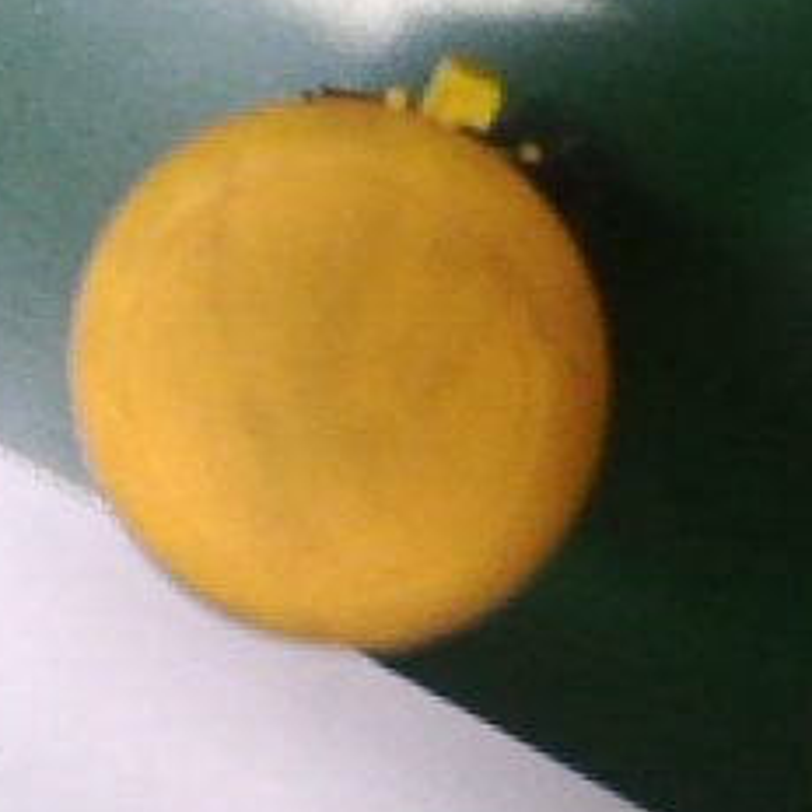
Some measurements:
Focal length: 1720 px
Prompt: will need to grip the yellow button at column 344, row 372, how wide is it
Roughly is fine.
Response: ~40 mm

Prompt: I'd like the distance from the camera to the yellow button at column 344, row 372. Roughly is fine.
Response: ~119 mm

